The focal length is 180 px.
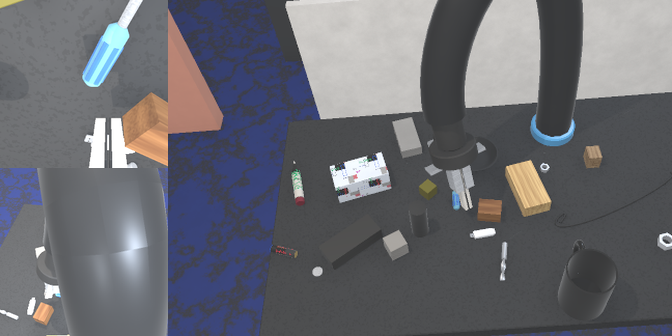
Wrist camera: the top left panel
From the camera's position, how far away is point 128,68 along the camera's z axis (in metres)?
0.112

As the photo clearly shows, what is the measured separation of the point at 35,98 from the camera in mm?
138

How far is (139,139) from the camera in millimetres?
114

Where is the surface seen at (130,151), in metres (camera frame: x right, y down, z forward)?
(0.042, 0.060, 0.157)

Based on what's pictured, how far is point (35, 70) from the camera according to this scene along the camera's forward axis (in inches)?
4.78

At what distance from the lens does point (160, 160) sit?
0.127 m

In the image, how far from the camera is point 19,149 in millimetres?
183

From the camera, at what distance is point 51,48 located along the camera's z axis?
0.361ft

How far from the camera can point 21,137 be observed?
0.170 metres

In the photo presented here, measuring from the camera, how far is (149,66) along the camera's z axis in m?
0.109
